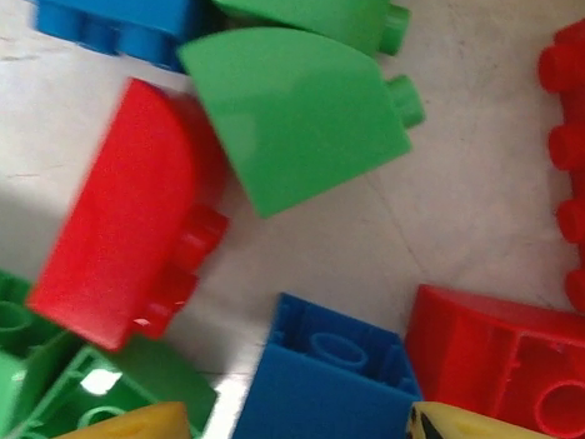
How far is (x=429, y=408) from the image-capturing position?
8.4 cm

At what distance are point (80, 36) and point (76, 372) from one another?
68 millimetres

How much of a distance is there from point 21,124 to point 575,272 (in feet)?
0.44

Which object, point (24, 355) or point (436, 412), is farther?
point (24, 355)

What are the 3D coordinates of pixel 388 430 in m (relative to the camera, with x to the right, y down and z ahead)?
(0.018, 0.040, 0.091)

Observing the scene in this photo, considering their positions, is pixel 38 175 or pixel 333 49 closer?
pixel 333 49

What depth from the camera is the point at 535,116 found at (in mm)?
110

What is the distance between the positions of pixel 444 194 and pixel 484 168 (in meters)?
0.01

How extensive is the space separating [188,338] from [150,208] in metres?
0.05

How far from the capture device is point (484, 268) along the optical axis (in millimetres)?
116

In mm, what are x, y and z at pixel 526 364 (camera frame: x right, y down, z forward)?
(49, 30, 101)

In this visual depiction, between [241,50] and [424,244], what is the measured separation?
0.205 feet

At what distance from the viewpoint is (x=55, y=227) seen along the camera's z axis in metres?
0.12

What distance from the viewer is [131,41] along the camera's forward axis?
0.282 feet

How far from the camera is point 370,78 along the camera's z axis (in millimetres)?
80

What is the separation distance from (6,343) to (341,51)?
0.09 meters

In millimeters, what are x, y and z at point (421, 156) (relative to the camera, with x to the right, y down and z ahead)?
(30, -14, 113)

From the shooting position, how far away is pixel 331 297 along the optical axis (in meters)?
0.12

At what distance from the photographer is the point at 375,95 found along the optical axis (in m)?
0.08

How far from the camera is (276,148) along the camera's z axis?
8.3 centimetres

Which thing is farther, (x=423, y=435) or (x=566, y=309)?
(x=566, y=309)
